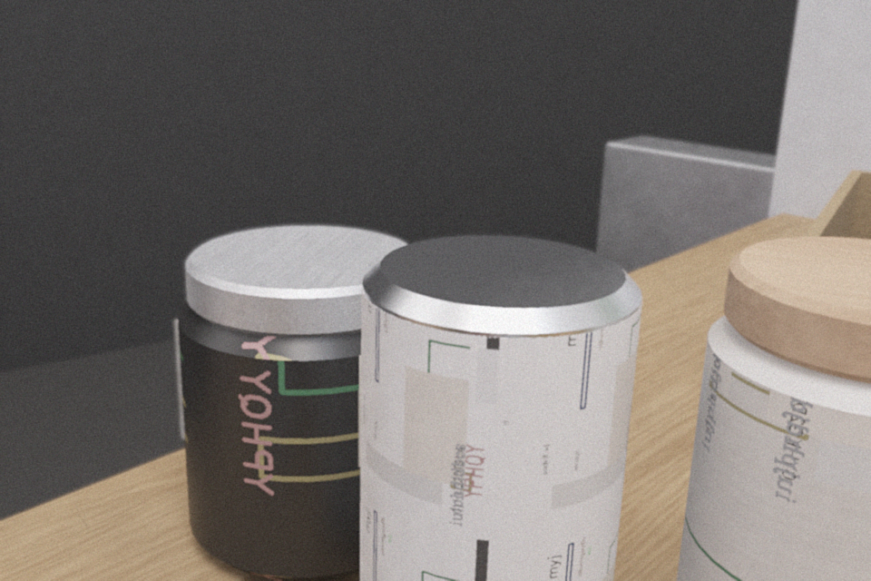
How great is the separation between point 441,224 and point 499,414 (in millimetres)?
2744

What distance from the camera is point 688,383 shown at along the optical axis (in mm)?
471

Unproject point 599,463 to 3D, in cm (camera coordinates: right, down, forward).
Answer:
(3.7, 3.9, 21.8)

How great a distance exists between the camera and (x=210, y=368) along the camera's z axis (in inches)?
11.40

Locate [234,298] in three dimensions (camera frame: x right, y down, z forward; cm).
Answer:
(-5.9, 0.2, 28.1)

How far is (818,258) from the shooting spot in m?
0.228

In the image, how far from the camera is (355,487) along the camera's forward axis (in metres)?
0.298

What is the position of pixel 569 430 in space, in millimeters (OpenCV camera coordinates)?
(29, 30, 209)

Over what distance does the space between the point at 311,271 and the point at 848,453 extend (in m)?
0.161

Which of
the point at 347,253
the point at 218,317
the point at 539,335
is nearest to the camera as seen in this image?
the point at 539,335

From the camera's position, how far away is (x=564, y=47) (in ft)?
9.924

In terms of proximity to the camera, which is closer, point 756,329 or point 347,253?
point 756,329

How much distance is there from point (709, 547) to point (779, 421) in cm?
4.2

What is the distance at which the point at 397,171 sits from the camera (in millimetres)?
2793

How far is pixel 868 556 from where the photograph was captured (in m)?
0.202

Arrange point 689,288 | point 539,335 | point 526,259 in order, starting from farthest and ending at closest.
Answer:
point 689,288, point 526,259, point 539,335

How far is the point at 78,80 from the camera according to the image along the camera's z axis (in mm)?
2218

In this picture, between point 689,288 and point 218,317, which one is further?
point 689,288

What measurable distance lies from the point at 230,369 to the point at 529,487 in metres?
0.112

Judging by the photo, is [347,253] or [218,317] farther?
[347,253]

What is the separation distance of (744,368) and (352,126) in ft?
8.254

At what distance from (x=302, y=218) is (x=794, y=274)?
2.489 meters

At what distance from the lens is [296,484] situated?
0.961 ft
